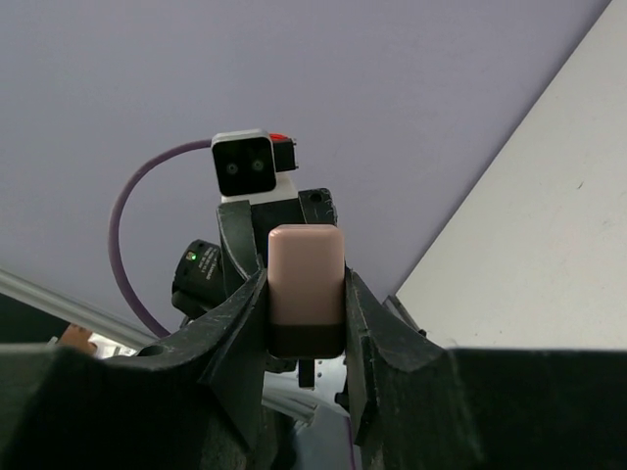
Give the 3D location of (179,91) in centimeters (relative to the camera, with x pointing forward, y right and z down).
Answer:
(62.5, -23.2, -23.2)

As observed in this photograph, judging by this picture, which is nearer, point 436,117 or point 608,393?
point 608,393

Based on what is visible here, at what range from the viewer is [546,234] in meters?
0.525

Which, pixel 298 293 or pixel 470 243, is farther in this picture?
pixel 470 243

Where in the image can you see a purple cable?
(115, 228)

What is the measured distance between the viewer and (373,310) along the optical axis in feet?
0.333

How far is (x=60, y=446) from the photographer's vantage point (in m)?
0.038

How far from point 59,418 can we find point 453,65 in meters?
0.756

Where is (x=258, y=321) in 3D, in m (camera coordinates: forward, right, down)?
(0.121, -0.020, 0.028)

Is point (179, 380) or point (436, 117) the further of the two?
point (436, 117)

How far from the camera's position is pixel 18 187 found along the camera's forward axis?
0.631 metres

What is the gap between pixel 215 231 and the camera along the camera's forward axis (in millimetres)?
692

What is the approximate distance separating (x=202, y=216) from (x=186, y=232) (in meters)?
0.041

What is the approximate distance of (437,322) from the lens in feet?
2.052

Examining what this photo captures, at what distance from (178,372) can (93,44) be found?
0.697m

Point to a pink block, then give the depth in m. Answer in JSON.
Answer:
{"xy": [306, 259], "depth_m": 0.129}

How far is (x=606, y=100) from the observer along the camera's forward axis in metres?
0.556

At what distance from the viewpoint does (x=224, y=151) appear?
26.2 cm

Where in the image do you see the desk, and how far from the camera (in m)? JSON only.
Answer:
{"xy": [534, 225], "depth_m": 0.552}

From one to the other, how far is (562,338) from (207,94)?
61.1 centimetres
